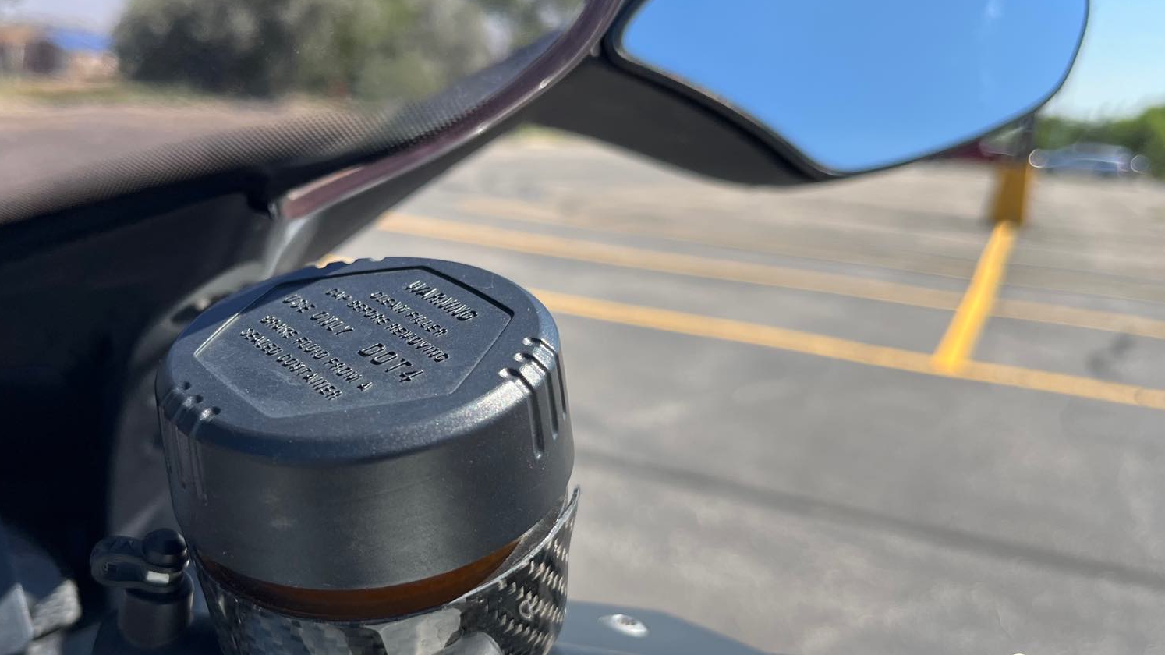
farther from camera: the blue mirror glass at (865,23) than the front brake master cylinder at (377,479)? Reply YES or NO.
YES.

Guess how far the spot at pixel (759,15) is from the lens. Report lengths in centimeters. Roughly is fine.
About 40 centimeters.

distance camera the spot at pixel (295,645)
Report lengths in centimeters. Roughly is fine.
About 25 centimeters.

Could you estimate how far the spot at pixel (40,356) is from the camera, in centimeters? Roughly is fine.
About 34 centimeters.

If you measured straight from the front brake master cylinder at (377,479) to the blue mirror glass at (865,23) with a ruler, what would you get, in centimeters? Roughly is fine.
About 24 centimeters.

